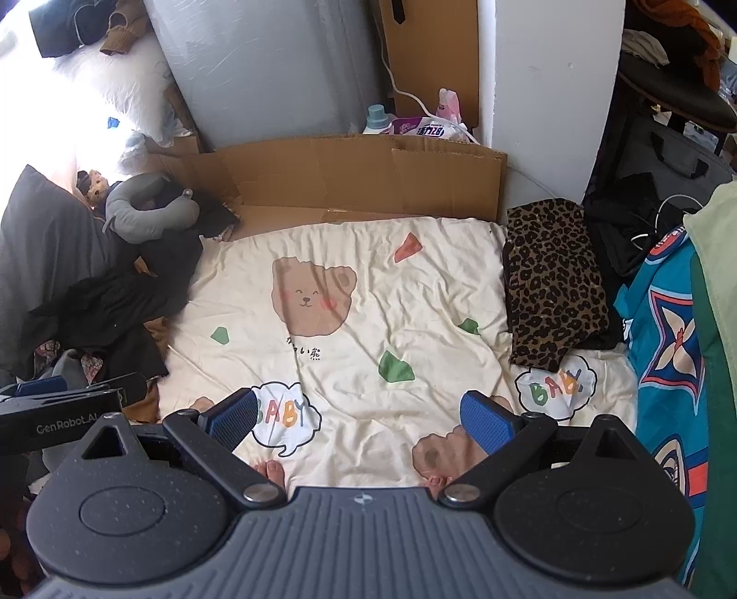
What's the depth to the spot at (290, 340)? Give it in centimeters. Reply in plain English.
The estimated depth of the spot at (290, 340) from the camera is 68.4 cm.

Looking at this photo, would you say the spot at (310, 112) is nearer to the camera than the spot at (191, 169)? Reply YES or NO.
YES.

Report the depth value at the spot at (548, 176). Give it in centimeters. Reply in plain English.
By my estimate, the spot at (548, 176) is 61.9 cm from the camera.

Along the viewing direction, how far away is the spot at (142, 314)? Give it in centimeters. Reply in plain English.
The depth at the spot at (142, 314) is 68.7 cm.

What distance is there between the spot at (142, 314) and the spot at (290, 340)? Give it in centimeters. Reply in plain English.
The spot at (142, 314) and the spot at (290, 340) are 38.2 cm apart.

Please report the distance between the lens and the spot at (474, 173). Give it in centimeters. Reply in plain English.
The range from the camera to the spot at (474, 173) is 64.7 cm.

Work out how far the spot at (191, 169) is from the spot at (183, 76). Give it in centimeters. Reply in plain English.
Taking depth into account, the spot at (191, 169) and the spot at (183, 76) are 30.2 cm apart.

